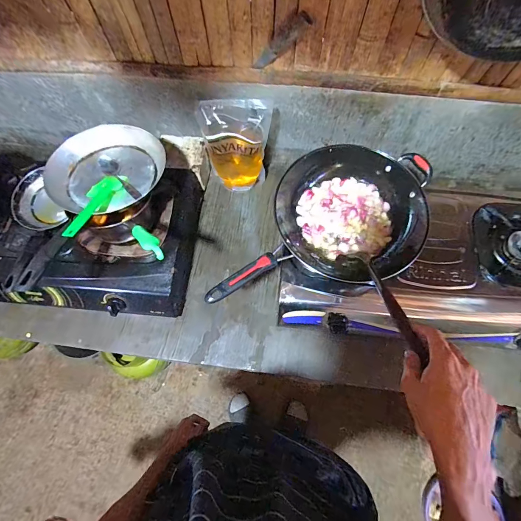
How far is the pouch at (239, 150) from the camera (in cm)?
79.4
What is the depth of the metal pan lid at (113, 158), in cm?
66.6
